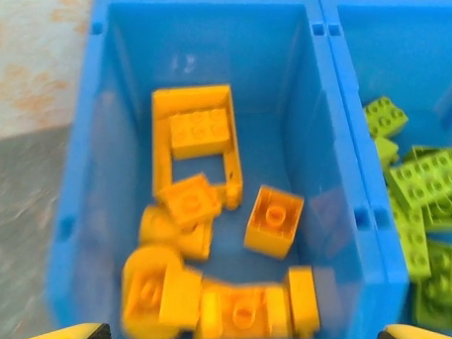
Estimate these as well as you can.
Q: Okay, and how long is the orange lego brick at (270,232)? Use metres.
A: 0.048 m
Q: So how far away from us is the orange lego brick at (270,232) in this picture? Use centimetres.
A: 26.6 cm
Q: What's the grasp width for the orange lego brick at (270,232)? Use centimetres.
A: 3.2 cm
